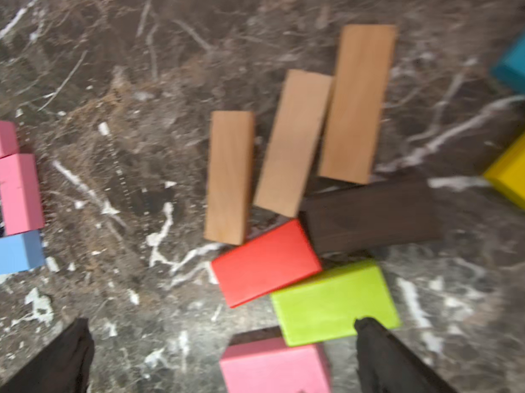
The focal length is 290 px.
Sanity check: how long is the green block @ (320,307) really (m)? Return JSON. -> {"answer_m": 0.060}
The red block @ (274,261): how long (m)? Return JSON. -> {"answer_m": 0.059}
